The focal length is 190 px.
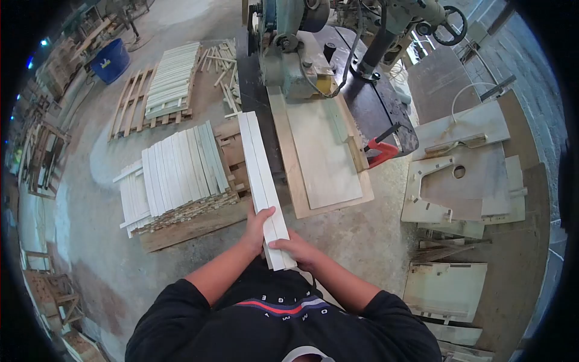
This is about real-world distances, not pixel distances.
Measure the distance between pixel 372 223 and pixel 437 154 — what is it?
85.1 centimetres

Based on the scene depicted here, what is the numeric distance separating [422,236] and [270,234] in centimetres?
163.4

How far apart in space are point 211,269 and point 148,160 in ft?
2.987

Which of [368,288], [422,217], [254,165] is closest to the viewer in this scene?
[368,288]

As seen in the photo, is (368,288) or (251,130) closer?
(368,288)

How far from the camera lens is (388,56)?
5.199 ft

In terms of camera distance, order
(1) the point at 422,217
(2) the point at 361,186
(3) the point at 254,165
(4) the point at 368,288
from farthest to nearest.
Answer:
(1) the point at 422,217, (2) the point at 361,186, (3) the point at 254,165, (4) the point at 368,288

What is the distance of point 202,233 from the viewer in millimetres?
1088

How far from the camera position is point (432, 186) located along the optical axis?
1222 millimetres

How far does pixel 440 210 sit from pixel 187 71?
7.760 feet

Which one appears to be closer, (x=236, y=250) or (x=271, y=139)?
(x=236, y=250)

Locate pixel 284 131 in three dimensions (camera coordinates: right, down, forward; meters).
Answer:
(-0.013, -0.174, 0.577)

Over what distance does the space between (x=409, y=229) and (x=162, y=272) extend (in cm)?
206.7

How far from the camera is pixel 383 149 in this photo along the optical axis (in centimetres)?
50.6

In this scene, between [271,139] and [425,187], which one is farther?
[425,187]

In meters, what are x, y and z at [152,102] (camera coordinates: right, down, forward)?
(-1.130, -0.696, 1.123)

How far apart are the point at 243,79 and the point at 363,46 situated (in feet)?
2.319

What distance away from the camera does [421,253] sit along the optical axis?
4.105 ft

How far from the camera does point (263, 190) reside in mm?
426

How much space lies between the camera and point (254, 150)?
0.467 m

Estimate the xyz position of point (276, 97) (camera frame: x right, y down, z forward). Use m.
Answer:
(-0.041, -0.309, 0.602)

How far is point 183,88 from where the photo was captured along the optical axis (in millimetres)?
1185

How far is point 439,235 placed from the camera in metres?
1.227
